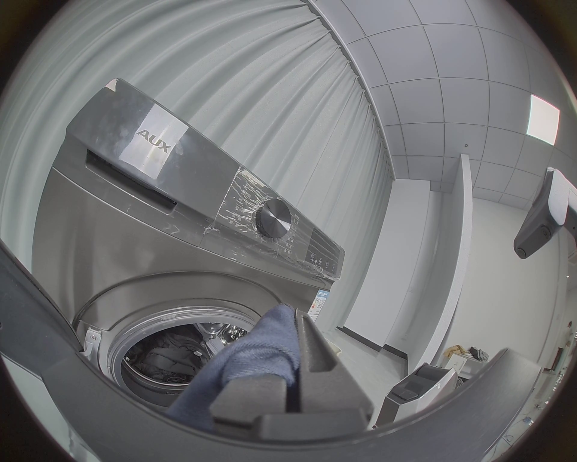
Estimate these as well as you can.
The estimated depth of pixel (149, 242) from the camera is 0.142 m.
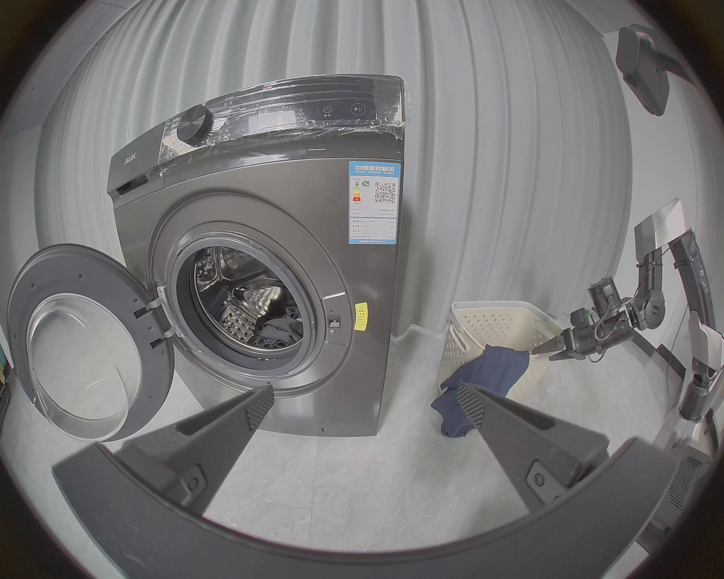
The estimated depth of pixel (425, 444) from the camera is 0.509 m.
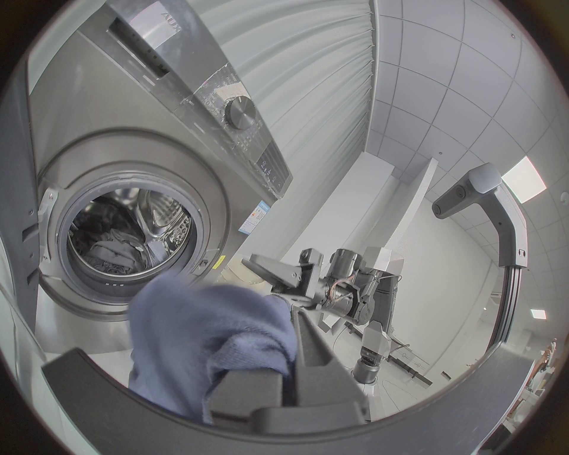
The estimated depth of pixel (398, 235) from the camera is 1.670 m.
